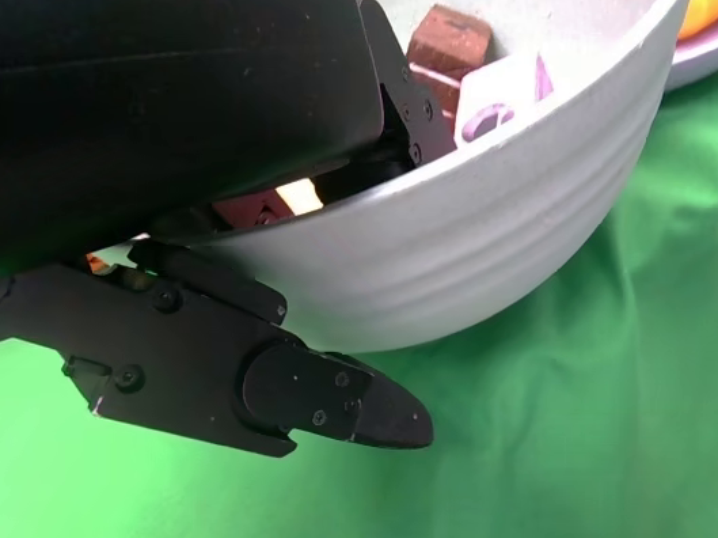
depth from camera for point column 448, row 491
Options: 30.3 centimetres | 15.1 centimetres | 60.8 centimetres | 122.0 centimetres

15.1 centimetres

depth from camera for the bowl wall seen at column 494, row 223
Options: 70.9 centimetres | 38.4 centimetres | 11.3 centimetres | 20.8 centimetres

11.3 centimetres

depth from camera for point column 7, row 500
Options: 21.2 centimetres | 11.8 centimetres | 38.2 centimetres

21.2 centimetres

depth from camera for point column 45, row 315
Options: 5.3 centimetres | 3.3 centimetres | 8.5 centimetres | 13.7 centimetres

8.5 centimetres

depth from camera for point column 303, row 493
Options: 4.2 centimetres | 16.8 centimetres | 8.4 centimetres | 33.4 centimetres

16.8 centimetres

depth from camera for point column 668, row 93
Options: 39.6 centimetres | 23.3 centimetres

23.3 centimetres

